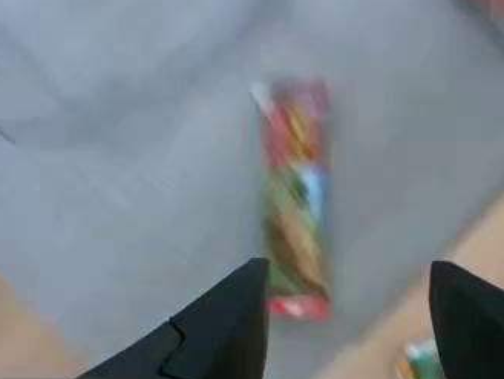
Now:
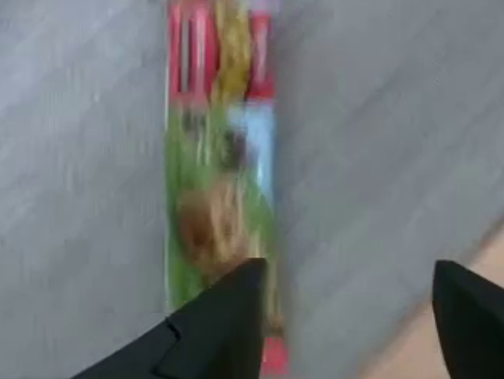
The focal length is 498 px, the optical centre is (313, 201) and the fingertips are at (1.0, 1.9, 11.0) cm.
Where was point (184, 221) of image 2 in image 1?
[271, 227]
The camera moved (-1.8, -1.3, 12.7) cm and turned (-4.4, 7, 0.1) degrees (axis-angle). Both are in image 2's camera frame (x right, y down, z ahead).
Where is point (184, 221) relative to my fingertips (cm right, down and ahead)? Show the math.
In image 1: (271, 227)
Lens distortion: small
Corrected for the turn = (271, 227) rotated by (4.4, -7, -0.1) degrees = (209, 189)
Shift in y = 189 − 221 = -32 px
Pixels from centre = 189 − 201 = -12 px
Depth = (focal length × move down − pixels from centre × move ahead) / shift = (498 × (-1.3) − (-12) × 12.7) / (-32) = (-647.4 − (-152.4)) / (-32) = -495 / (-32) = 15.5 cm
Right of the camera = (x − centre x) × depth / focal length = (184 − 313) × 15.5 / 498 = -4.0 cm
Down from the camera = (y − centre y) × depth / focal length = (221 − 201) × 15.5 / 498 = 0.6 cm
Offset = (right, down, depth) − fingertips = (-4.0, 0.6, 15.5) − (1.0, 1.9, 11.0) = (-5.0, -1.3, 4.5) cm
Between the fingers? no
